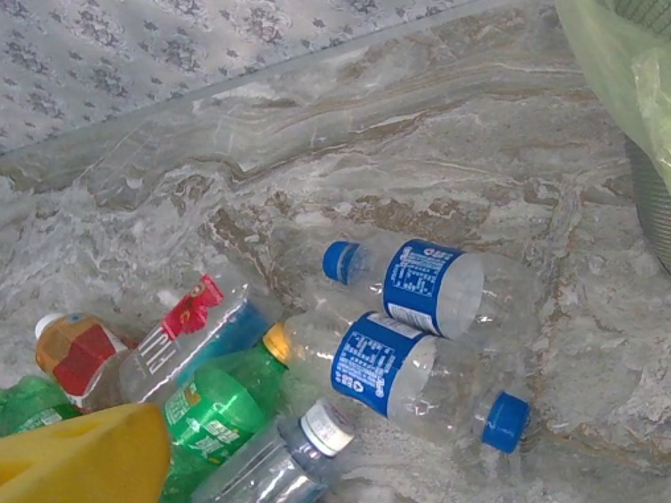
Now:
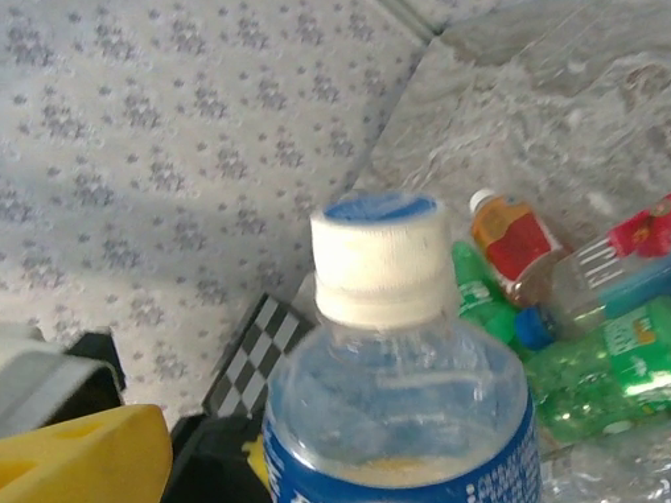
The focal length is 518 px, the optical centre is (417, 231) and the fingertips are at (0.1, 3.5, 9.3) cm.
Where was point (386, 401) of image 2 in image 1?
out of view
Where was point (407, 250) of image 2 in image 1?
out of view
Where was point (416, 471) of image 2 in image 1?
out of view
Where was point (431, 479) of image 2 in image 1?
out of view
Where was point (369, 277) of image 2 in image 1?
out of view
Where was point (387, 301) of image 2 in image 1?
out of view
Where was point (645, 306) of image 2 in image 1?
[194, 374]
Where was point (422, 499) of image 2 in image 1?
out of view
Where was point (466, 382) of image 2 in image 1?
out of view
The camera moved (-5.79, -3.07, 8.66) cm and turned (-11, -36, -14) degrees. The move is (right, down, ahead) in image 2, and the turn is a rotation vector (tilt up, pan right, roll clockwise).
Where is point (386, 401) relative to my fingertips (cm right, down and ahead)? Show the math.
Match in image 1: out of view, so can't triangulate
Depth ≈ 11.2 cm
Right of the camera = (x - centre x) × depth / focal length = (386 - 417) × 11.2 / 518 = -0.7 cm
Down from the camera = (y - centre y) × depth / focal length = (401 - 231) × 11.2 / 518 = 3.7 cm
Offset = (right, down, depth) - fingertips = (-0.7, 3.7, 11.2) - (0.1, 3.5, 9.3) = (-0.8, 0.2, 1.9) cm
If I closed now, would that point be between the fingertips? no
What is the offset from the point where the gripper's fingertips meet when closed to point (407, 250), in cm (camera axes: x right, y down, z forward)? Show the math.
Match in image 1: out of view, so can't triangulate
Depth ≈ 10.9 cm
Right of the camera = (x - centre x) × depth / focal length = (407 - 417) × 10.9 / 518 = -0.2 cm
Down from the camera = (y - centre y) × depth / focal length = (250 - 231) × 10.9 / 518 = 0.4 cm
Offset = (right, down, depth) - fingertips = (-0.2, 0.4, 10.9) - (0.1, 3.5, 9.3) = (-0.3, -3.1, 1.6) cm
If I closed now, would that point be between the fingertips? no
